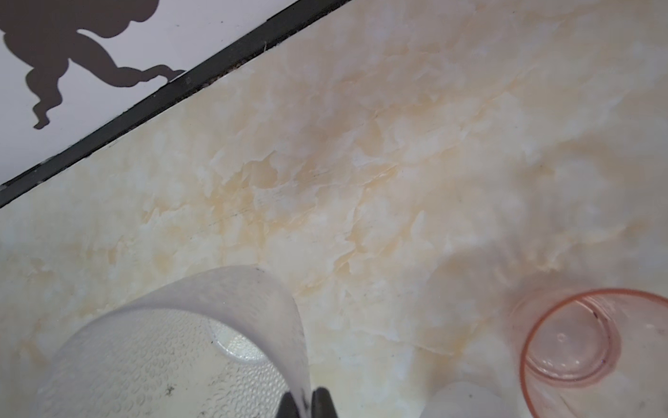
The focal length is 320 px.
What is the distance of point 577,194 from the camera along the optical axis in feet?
0.716

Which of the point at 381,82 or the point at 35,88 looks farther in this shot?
the point at 35,88

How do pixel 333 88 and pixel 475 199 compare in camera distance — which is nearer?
pixel 475 199

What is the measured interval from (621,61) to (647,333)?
15.4 centimetres

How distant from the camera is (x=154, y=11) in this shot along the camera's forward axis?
0.927ft

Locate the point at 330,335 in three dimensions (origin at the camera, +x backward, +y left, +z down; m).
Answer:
(-0.254, 0.004, 0.096)

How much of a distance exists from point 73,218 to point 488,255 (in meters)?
0.434

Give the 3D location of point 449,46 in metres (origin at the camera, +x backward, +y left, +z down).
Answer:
(-0.249, -0.083, -0.111)

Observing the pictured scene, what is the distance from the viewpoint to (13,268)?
0.382 m

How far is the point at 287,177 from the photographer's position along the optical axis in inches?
10.94

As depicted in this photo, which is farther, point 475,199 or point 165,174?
point 165,174

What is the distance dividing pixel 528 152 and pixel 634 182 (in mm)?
58

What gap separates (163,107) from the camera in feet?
1.119

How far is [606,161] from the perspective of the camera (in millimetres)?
216

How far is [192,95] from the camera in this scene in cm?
31.7

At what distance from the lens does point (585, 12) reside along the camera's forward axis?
22.7 centimetres

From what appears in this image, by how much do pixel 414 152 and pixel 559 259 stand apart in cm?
11.3

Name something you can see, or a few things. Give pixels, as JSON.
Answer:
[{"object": "frosted glass", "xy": [158, 398]}, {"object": "pinkish-orange glass", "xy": [638, 387]}]
